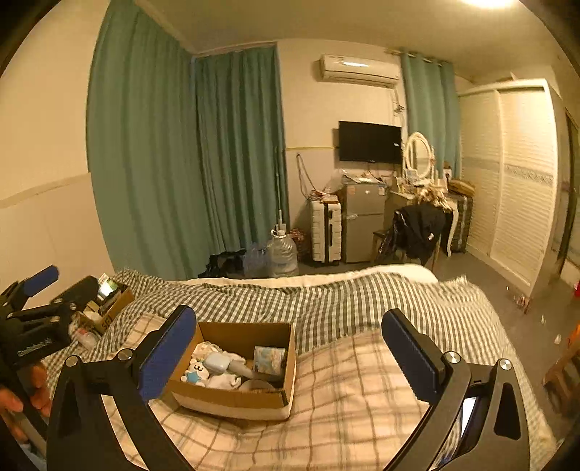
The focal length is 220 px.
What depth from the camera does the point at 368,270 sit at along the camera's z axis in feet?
2.824

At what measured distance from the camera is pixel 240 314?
59.4cm

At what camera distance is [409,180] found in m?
2.099

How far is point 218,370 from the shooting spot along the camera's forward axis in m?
0.369

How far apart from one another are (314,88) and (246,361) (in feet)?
8.018

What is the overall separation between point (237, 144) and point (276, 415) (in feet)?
7.731

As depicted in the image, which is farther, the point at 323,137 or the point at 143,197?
the point at 323,137

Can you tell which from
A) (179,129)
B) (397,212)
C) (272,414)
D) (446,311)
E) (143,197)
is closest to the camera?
(272,414)

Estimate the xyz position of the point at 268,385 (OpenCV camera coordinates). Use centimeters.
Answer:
(-4.1, 27.3, 36.5)

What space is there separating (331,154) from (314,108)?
1.751 ft

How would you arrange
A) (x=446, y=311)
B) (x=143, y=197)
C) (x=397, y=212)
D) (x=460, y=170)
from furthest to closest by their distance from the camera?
(x=460, y=170), (x=397, y=212), (x=143, y=197), (x=446, y=311)

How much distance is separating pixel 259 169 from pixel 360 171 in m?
1.076

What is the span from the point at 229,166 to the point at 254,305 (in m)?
1.997

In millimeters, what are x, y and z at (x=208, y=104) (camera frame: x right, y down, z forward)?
(-878, -1513, 1977)

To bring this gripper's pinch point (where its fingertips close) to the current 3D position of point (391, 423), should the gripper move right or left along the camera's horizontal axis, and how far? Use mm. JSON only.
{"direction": "right", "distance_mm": 151}

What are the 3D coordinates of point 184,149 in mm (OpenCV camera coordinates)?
(-975, -868, 1786)

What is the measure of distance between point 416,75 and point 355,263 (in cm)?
235.8

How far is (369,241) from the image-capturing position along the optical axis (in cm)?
210.7

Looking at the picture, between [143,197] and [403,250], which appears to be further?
[403,250]

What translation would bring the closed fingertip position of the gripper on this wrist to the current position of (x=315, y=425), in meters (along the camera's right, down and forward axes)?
(0.038, 0.240, 0.124)

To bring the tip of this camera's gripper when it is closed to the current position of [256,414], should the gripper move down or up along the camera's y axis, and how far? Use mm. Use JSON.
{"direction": "down", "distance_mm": 248}

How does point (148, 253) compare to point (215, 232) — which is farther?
point (215, 232)

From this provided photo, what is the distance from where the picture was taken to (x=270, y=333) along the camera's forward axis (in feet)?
1.476

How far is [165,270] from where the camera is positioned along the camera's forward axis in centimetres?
142.6

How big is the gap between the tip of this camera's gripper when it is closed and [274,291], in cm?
59.8

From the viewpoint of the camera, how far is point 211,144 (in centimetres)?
214.5

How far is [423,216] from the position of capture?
1.271 m
